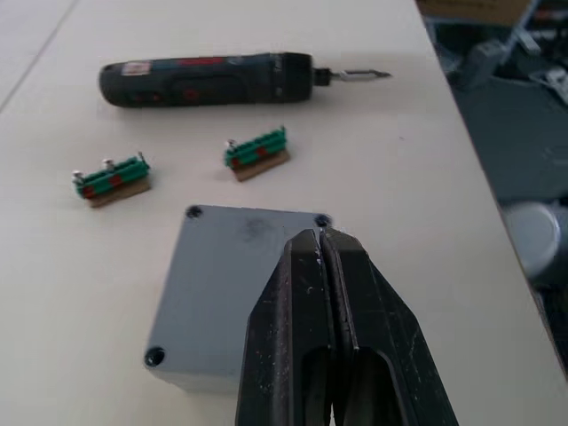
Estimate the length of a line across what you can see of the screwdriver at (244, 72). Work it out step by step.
True size ≈ 3.5 cm
Edges: (244, 56), (245, 103)
Apparent size = √((245 - 244)² + (103 - 56)²) = 47 px
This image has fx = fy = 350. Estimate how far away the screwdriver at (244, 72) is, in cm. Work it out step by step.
Depth = focal length · true size / apparent size = 350 · 3.5 / 47 = 26.1 cm
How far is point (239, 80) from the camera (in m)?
0.270
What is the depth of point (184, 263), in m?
0.156
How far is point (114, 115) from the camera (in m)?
0.290
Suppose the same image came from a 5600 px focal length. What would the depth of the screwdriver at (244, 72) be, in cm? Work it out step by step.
Depth = focal length · true size / apparent size = 5600 · 3.5 / 47 = 417.0 cm
